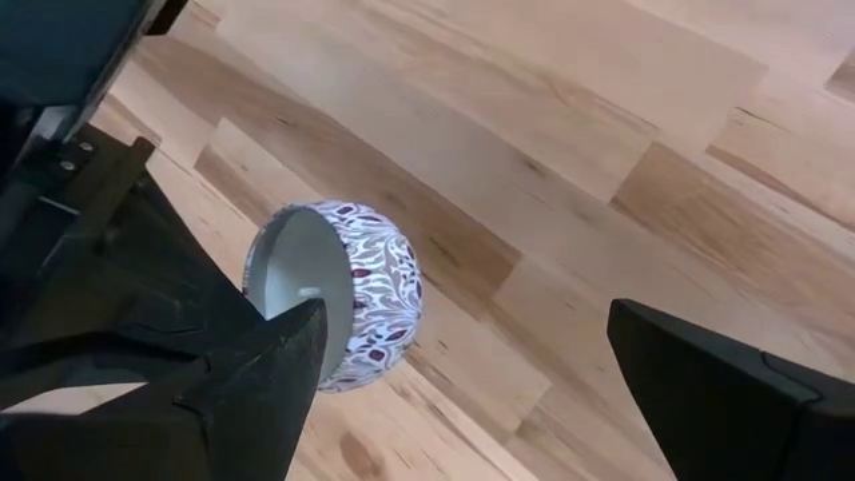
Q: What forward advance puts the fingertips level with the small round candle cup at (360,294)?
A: about 0.5 in
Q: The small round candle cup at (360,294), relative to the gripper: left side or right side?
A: left
